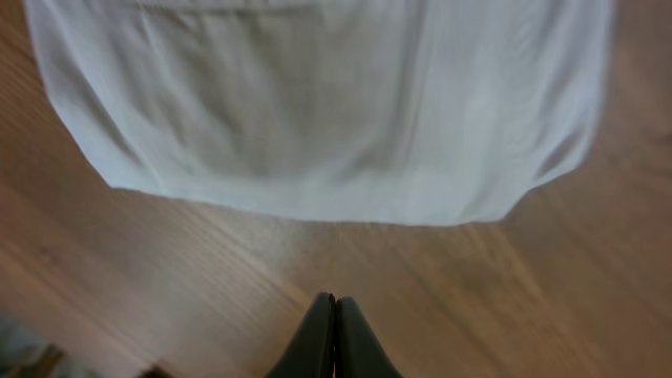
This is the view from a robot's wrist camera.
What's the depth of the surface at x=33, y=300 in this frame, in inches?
13.0 in.
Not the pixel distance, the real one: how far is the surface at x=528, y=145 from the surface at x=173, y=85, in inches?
9.6 in.
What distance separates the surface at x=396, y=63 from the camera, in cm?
21.4 cm.
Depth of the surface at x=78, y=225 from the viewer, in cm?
28.8 cm.
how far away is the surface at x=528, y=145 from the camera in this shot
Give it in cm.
22.9 cm.
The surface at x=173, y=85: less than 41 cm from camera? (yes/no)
Yes.
